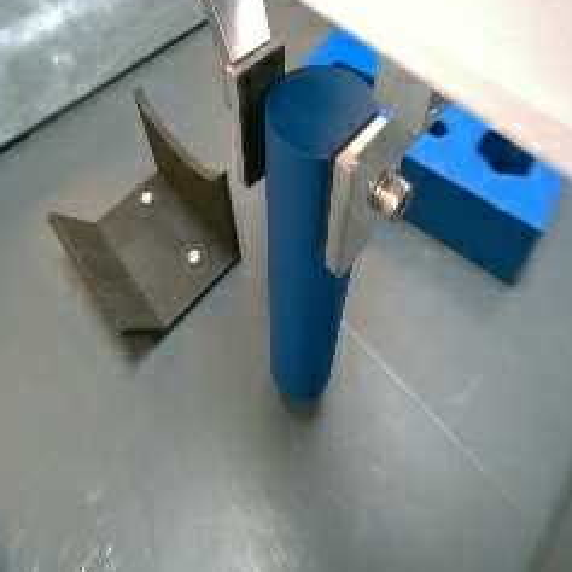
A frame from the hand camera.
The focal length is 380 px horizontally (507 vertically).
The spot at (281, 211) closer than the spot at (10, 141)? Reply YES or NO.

YES

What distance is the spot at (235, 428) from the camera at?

26.0 centimeters, roughly.

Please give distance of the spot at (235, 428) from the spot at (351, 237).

Straight line: 16.8 centimeters.

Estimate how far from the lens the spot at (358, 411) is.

Somewhere near 26.1 centimeters.

